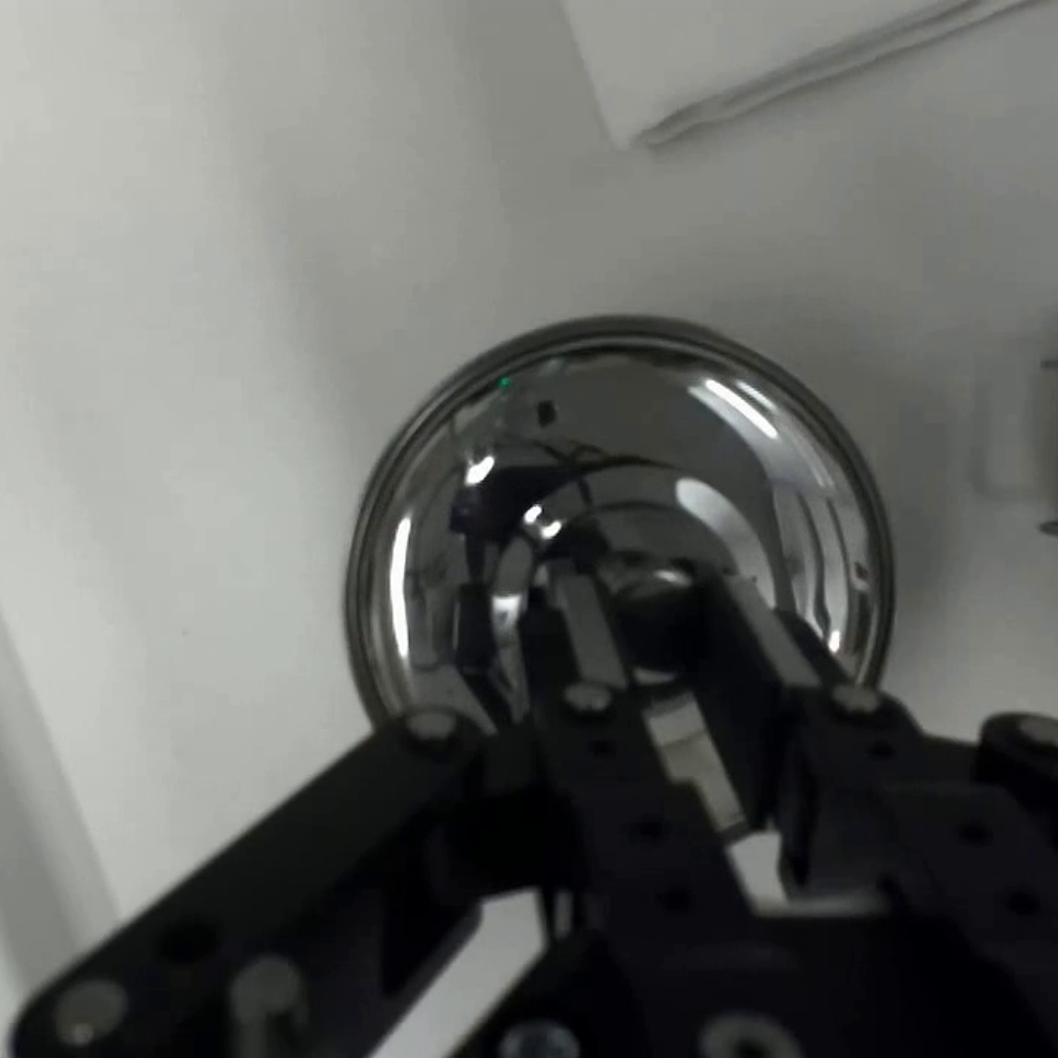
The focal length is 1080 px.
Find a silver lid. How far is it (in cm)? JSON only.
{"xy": [619, 450], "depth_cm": 18.6}
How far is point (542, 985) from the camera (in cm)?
9.0
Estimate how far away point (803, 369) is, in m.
0.23
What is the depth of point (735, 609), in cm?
15.8
